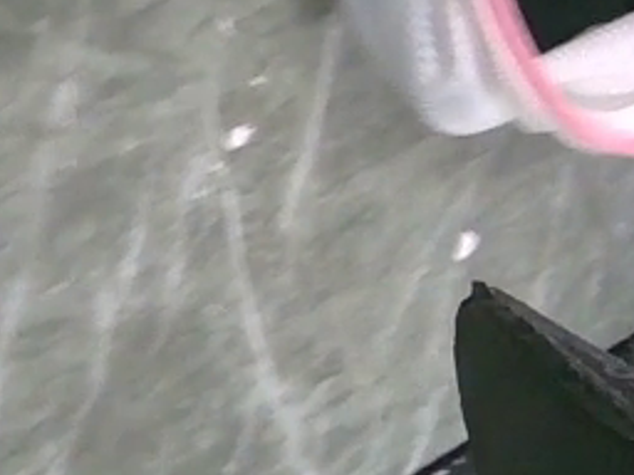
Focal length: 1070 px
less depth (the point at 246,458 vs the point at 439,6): the point at 439,6
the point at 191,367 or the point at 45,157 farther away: the point at 191,367
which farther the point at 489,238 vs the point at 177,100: the point at 489,238
